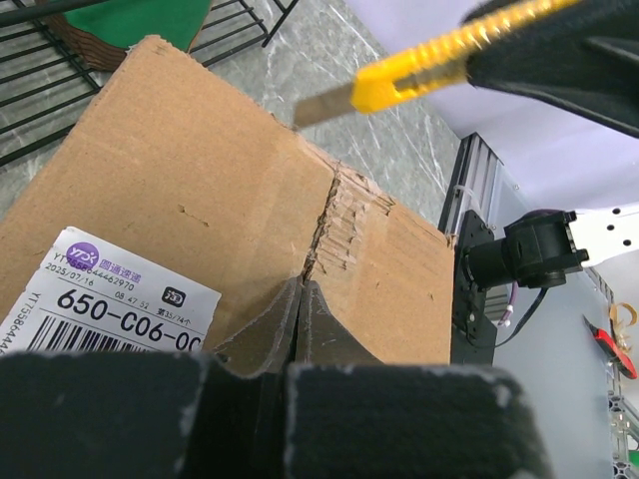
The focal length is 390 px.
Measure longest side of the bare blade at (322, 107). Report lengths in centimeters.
It measures roughly 2.5 centimetres.

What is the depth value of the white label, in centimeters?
I'd estimate 10.7 centimetres.

